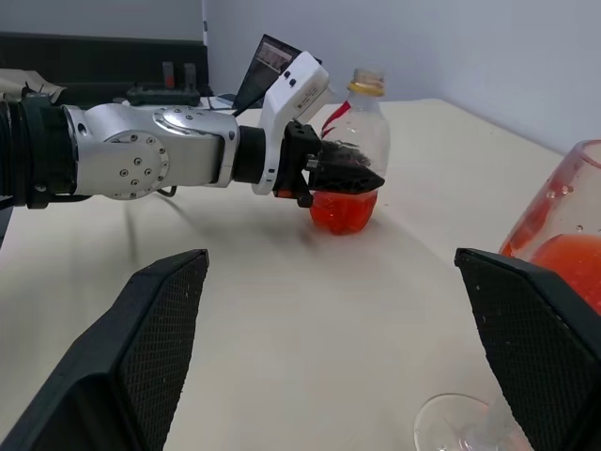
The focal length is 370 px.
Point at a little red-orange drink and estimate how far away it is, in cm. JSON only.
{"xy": [342, 208], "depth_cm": 35.3}
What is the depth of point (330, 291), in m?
0.30
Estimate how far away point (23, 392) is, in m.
0.22
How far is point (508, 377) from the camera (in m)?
0.08
